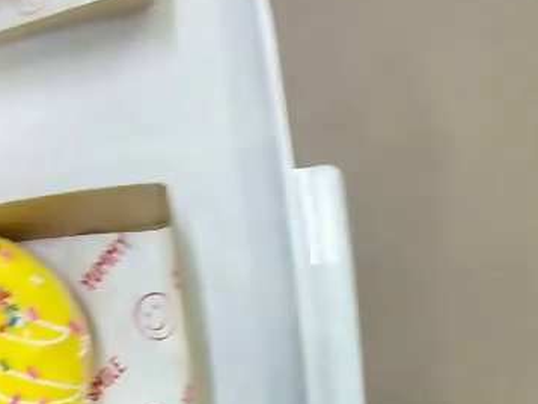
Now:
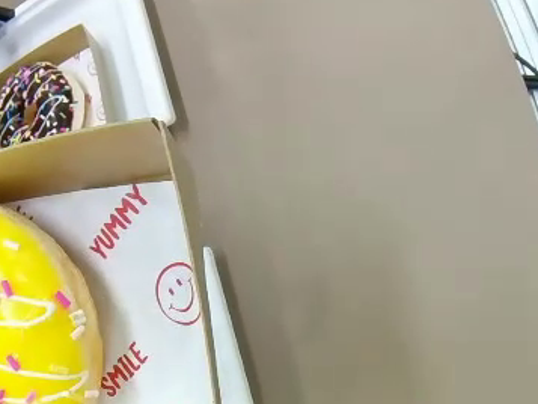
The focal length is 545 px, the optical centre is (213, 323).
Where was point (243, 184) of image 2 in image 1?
[401, 75]
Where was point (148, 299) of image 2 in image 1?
moved
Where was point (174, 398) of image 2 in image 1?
moved
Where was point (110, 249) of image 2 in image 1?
moved
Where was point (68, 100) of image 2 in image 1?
out of view
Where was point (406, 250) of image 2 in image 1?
out of view
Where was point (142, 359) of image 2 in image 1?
moved
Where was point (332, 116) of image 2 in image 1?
out of view
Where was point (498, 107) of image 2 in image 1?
out of view
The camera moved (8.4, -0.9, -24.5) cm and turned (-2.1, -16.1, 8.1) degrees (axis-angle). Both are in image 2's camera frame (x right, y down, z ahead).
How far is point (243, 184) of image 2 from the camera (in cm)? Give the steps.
Match in image 1: (401, 75)
Lens distortion: too large to triangulate
Depth: about 40.2 cm
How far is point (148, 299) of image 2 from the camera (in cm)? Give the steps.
Match in image 1: it moved, so can't triangulate
Depth: about 16.9 cm
